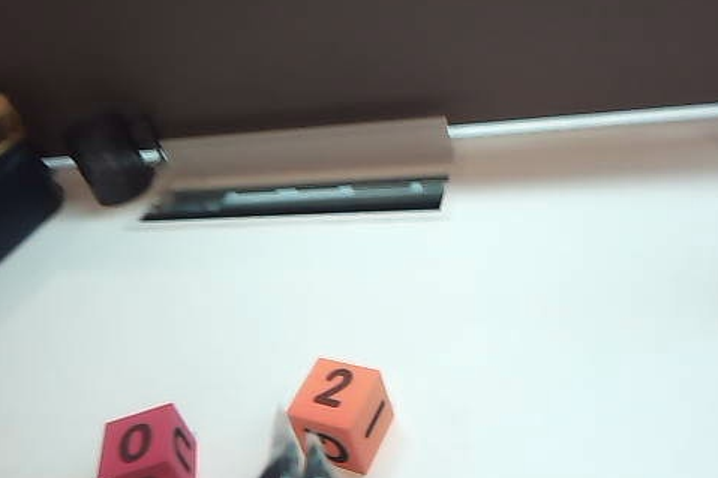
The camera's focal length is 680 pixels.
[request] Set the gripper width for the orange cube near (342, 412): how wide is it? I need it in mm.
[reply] About 72 mm, judging by the image.
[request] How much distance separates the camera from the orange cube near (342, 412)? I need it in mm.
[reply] Maybe 454 mm.
